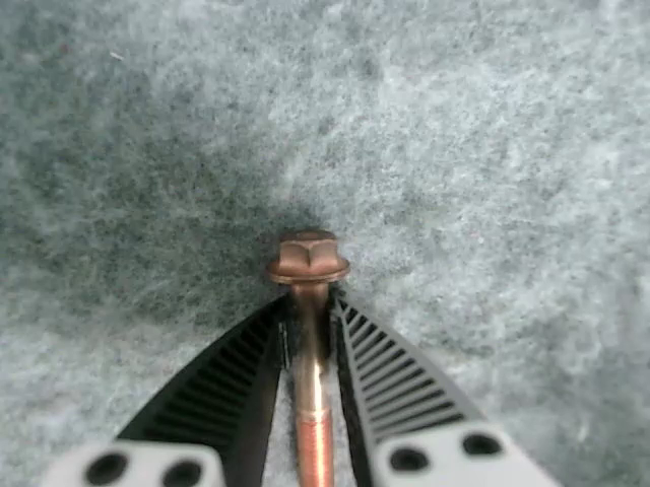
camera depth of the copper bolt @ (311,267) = 10.8 cm
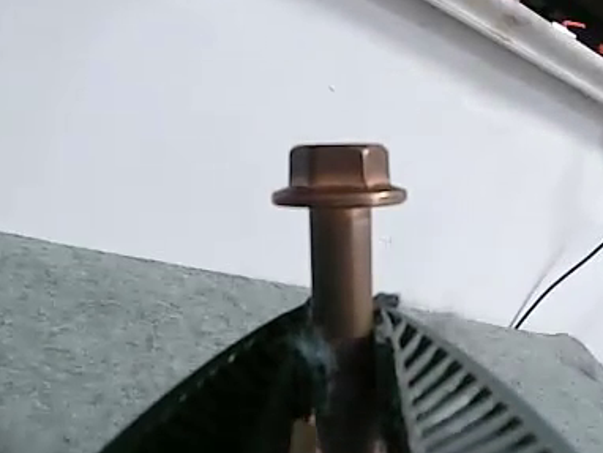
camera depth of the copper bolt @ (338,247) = 10.6 cm
